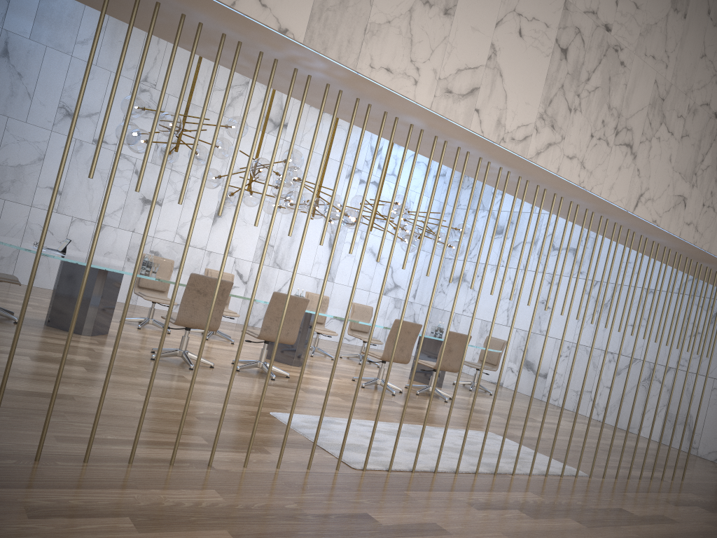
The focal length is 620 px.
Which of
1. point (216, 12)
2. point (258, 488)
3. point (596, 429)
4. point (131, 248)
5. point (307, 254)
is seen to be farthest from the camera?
point (307, 254)

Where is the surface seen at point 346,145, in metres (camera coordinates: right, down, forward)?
(-0.07, -0.80, 4.02)

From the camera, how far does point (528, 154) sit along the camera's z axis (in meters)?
4.64

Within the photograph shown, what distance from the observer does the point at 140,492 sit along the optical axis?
3104mm

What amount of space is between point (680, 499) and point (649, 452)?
2.87 m

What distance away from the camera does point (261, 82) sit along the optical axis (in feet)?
14.4

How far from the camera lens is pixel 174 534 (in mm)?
2750

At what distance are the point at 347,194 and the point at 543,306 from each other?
9475 millimetres

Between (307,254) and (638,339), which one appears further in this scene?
(307,254)

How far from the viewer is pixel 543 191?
17.1 feet

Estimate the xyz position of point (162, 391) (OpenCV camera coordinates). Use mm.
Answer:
(-1668, 1041, 5292)

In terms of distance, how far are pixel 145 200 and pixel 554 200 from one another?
7.83 meters

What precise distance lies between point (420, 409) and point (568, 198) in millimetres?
3327

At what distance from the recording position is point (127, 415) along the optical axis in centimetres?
436

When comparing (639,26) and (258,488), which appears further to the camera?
(639,26)

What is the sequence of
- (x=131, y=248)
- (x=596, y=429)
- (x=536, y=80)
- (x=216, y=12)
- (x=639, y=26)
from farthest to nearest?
(x=131, y=248)
(x=596, y=429)
(x=639, y=26)
(x=536, y=80)
(x=216, y=12)

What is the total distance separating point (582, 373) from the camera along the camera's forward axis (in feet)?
38.1

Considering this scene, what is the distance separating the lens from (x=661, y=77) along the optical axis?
18.1 ft

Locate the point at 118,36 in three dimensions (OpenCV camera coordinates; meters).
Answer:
(-3.99, -3.86, 10.34)

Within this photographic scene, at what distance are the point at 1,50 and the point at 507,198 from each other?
10.1 m

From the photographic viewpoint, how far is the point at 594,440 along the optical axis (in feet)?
28.6

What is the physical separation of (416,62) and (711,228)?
164 inches

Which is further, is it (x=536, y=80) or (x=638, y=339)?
(x=638, y=339)
